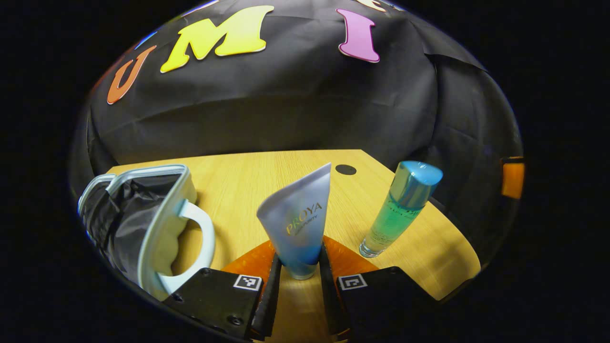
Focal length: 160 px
What's the camera's distance to pixel 324,205 in centimeters? Number only. -> 9.3
Looking at this photo, what's the depth of pixel 375,165 in centimeters? Number only. -> 38.5
Say which is nearer to the lens: pixel 331,284 or pixel 208,114. -> pixel 331,284
